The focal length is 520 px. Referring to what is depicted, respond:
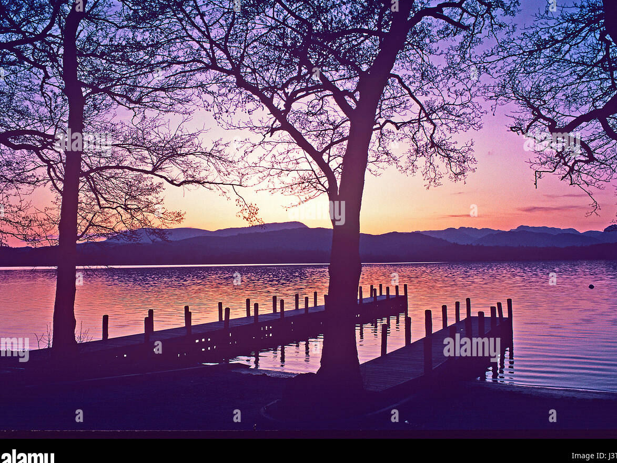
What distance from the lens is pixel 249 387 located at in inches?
641

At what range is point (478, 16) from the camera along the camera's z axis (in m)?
13.0

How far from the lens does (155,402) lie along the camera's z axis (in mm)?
13545

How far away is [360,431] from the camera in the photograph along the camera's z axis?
4.77m

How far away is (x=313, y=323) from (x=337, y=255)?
2700 centimetres

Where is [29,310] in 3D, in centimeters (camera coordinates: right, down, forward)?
(-3067, 866, 5796)

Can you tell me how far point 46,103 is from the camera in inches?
641

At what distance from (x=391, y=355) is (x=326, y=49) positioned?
12.2 metres

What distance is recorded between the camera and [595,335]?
3594cm

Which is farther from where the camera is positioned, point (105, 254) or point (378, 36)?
point (105, 254)

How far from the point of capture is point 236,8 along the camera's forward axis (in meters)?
11.8

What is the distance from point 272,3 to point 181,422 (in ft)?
31.1

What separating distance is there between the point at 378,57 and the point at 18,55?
10.2m

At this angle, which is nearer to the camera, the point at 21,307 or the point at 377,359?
the point at 377,359

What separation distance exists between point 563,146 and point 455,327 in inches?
612

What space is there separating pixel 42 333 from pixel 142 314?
13399 mm

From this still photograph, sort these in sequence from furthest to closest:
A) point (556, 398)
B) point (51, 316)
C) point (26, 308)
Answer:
1. point (26, 308)
2. point (51, 316)
3. point (556, 398)

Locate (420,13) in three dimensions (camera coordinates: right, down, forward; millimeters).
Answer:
(2557, -4958, 11916)

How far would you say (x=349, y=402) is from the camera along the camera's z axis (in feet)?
36.8

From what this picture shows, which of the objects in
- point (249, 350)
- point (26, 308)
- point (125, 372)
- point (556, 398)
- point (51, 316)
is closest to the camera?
point (556, 398)

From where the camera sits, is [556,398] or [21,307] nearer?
[556,398]

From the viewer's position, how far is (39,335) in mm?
38287

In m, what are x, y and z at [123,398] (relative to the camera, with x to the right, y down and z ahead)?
(-4.85, 4.36, 13.73)
